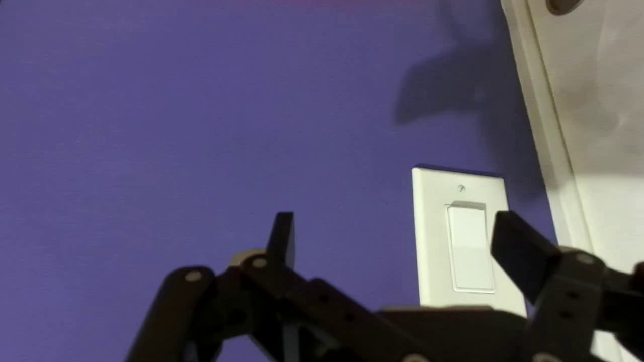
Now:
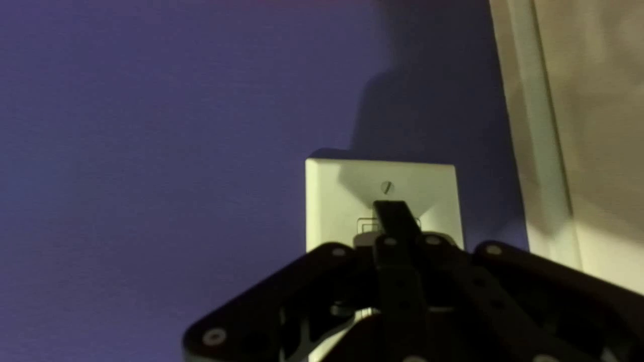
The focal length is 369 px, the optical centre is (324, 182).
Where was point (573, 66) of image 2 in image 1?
[576, 120]
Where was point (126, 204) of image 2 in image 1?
[315, 184]
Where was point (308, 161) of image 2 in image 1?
[413, 169]
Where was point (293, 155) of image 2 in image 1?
[404, 165]
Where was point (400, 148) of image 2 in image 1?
[468, 166]
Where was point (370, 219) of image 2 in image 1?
[452, 205]
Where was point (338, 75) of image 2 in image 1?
[429, 122]
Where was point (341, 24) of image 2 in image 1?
[430, 94]
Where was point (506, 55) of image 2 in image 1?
[533, 115]
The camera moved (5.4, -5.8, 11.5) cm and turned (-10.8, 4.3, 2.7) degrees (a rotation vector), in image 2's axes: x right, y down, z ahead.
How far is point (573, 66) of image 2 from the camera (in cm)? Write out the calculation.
Same point in image 1: (576, 120)
Lens distortion: small
Corrected for the turn = (576, 120) rotated by (10.8, -4.3, -2.7) degrees = (544, 39)
Disparity in x = 544 − 573 = -29 px
Pixels from centre = 544 − 324 = 220 px
Depth = (focal length × move right − pixels from centre × move ahead) ÷ disparity = (369 × 5.4 − 220 × 11.5) ÷ (-29) = (1992.6 − 2530) ÷ (-29) = -537.4 ÷ (-29) = 18.5 cm
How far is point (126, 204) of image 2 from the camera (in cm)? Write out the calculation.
Same point in image 1: (315, 184)
Lens distortion: small
Corrected for the turn = (315, 184) rotated by (10.8, -4.3, -2.7) degrees = (285, 115)
Disparity in x = 285 − 126 = 159 px
Pixels from centre = 285 − 324 = -39 px
Depth = (focal length × move right − pixels from centre × move ahead) ÷ disparity = (369 × 5.4 − (-39) × 11.5) ÷ 159 = (1992.6 − (-448.5)) ÷ 159 = 2441.1 ÷ 159 = 15.4 cm
